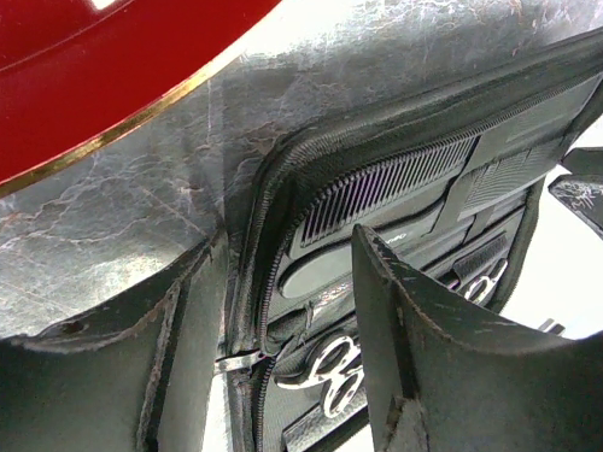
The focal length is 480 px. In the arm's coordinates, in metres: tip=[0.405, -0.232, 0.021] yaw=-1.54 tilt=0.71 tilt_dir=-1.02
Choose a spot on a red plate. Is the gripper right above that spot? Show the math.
Red plate: pixel (59, 6)
Where the gripper would land: (287, 237)
Error right in the picture ≈ -0.049 m
Error up in the picture ≈ 0.076 m
Picture right, in the arm's axes = (cos(yaw), sin(yaw)) = (cos(-1.54), sin(-1.54)) = (0.031, -1.000)
Picture up, in the arm's axes = (-sin(yaw), cos(yaw)) = (1.000, 0.031)
Move = error right * picture right + error up * picture up = -0.049 * (0.031, -1.000) + 0.076 * (1.000, 0.031) = (0.074, 0.051) m
New position = tip + move = (0.405, -0.232) + (0.074, 0.051) = (0.479, -0.181) m
Length of the move = sqrt(0.074^2 + 0.051^2) = 0.090 m
Lined up (within 0.02 m)? 0.090 >= 0.02, so no
